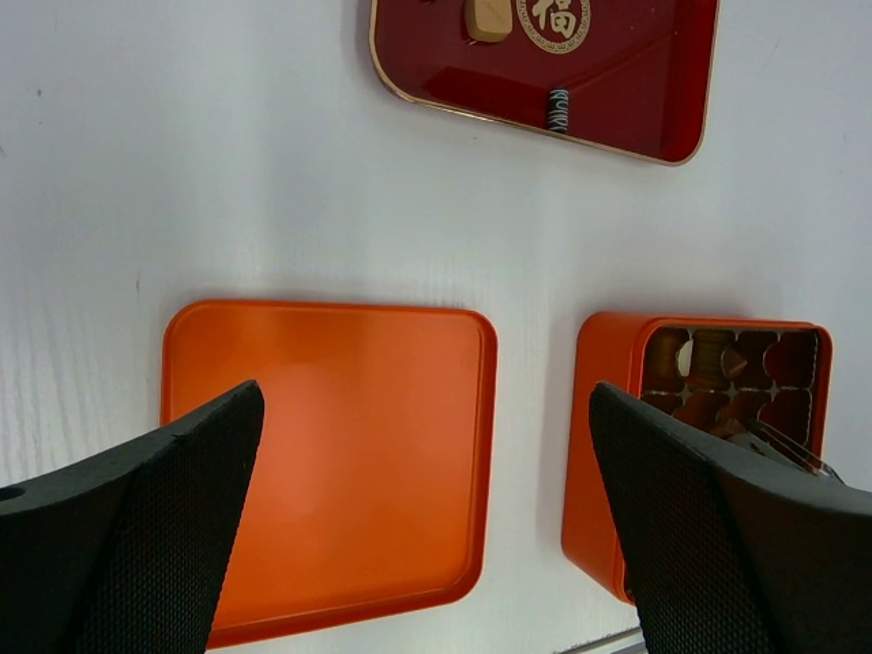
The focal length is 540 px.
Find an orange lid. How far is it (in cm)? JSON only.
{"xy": [361, 527], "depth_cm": 31.7}
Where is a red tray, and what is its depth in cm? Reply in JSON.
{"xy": [634, 74], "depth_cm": 36.2}
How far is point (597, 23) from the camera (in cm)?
34.7
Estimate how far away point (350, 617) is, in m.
0.32
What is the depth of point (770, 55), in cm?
41.2
